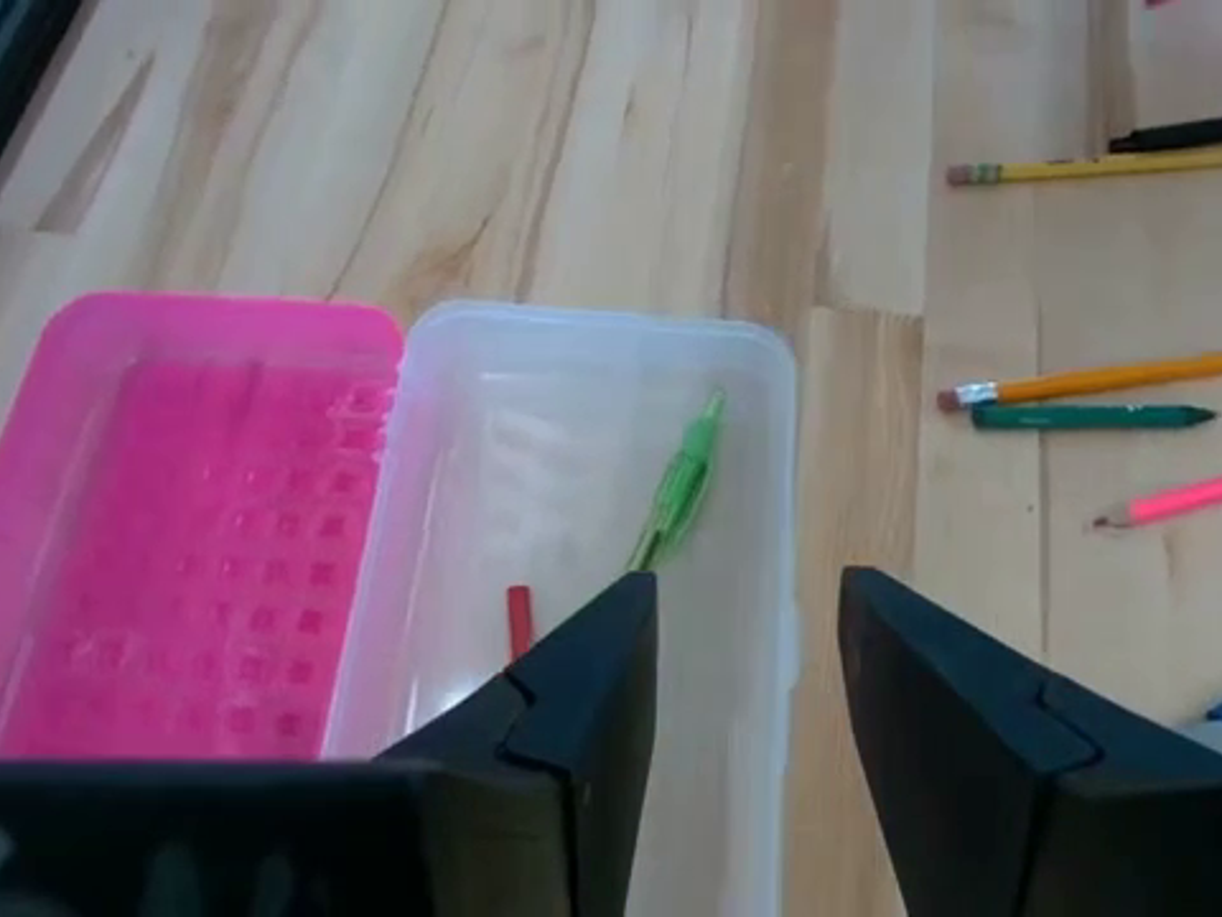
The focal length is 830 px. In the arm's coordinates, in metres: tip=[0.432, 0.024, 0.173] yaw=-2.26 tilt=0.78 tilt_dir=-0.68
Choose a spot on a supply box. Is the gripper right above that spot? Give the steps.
Supply box: at (596, 485)
Where the gripper would land: (720, 749)
Error right in the picture ≈ -0.042 m
Error up in the picture ≈ 0.090 m
Picture right, in the arm's axes = (cos(yaw), sin(yaw)) = (cos(-2.26), sin(-2.26)) = (-0.636, -0.772)
Picture up, in the arm's axes = (-sin(yaw), cos(yaw)) = (0.772, -0.636)
Move = error right · picture right + error up · picture up = -0.042 · (-0.636, -0.772) + 0.090 · (0.772, -0.636) = (0.096, -0.025) m
New position = tip + move = (0.432, 0.024) + (0.096, -0.025) = (0.528, -0.001) m
Length of the move = √(0.096² + (-0.025)²) = 0.099 m
Lined up (within 0.02 m)? 0.099 ≥ 0.02, so no
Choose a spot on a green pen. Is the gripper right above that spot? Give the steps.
Green pen: at (683, 485)
Where the gripper would land: (720, 749)
Error right in the picture ≈ -0.012 m
Error up in the picture ≈ 0.086 m
Picture right, in the arm's axes = (cos(yaw), sin(yaw)) = (cos(-2.26), sin(-2.26)) = (-0.636, -0.772)
Picture up, in the arm's axes = (-sin(yaw), cos(yaw)) = (0.772, -0.636)
Move = error right · picture right + error up · picture up = -0.012 · (-0.636, -0.772) + 0.086 · (0.772, -0.636) = (0.074, -0.045) m
New position = tip + move = (0.432, 0.024) + (0.074, -0.045) = (0.506, -0.021) m
Length of the move = √(0.074² + (-0.045)²) = 0.087 m
Lined up (within 0.02 m)? 0.087 ≥ 0.02, so no
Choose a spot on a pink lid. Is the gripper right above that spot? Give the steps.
Pink lid: at (148, 533)
Where the gripper would land: (720, 749)
Error right in the picture ≈ -0.203 m
Error up in the picture ≈ 0.074 m
Picture right, in the arm's axes = (cos(yaw), sin(yaw)) = (cos(-2.26), sin(-2.26)) = (-0.636, -0.772)
Picture up, in the arm's axes = (-sin(yaw), cos(yaw)) = (0.772, -0.636)
Move = error right · picture right + error up · picture up = -0.203 · (-0.636, -0.772) + 0.074 · (0.772, -0.636) = (0.186, 0.110) m
New position = tip + move = (0.432, 0.024) + (0.186, 0.110) = (0.618, 0.134) m
Length of the move = √(0.186² + 0.110²) = 0.216 m
Lined up (within 0.02 m)? 0.216 ≥ 0.02, so no
